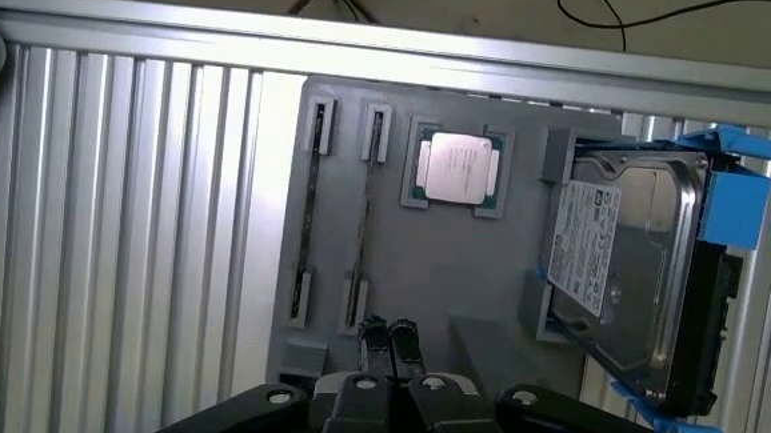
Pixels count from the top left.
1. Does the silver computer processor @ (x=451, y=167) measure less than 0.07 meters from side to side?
Yes
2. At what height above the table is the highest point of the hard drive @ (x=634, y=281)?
Its top is 0.156 meters up.
